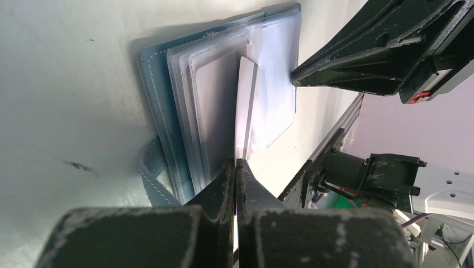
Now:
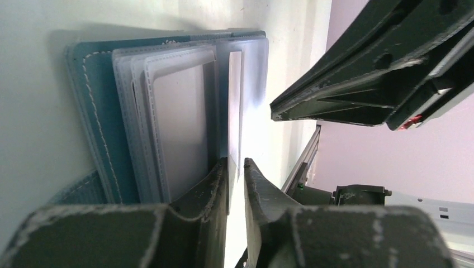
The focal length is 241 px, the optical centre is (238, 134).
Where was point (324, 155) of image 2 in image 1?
[364, 120]
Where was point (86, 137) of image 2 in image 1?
[153, 116]
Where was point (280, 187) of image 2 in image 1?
[312, 151]
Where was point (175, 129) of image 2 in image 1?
[216, 108]
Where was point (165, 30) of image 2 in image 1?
[208, 22]
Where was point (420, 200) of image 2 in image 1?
[456, 173]
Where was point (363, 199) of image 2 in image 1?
[394, 168]
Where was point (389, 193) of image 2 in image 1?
[424, 164]
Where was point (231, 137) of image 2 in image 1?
[263, 109]
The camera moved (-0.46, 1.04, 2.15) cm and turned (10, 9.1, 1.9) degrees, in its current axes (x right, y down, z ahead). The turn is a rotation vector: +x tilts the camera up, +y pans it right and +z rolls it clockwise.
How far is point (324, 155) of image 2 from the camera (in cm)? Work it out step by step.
Same point in image 1: (364, 120)
Lens distortion: small
Without the rotation = (364, 120) rotated by (-10, -9.1, -1.9) degrees = (319, 159)
Parallax in x = 319 - 324 = -5 px, too small to triangulate
Estimated depth ≈ 71.1 cm
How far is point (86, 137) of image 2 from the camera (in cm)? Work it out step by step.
Same point in image 1: (153, 116)
Lens distortion: small
Without the rotation = (153, 116) rotated by (-10, -9.1, -1.9) degrees = (107, 162)
Parallax in y = 162 - 137 = 25 px
Pixels from centre = 162 - 134 = 28 px
Depth = (focal length × move down - pixels from centre × move ahead) / parallax = (241 × 1.04 - 28 × 2.15) / 25 = (250.64 - 60.2) / 25 = 190.44 / 25 = 7.6 cm
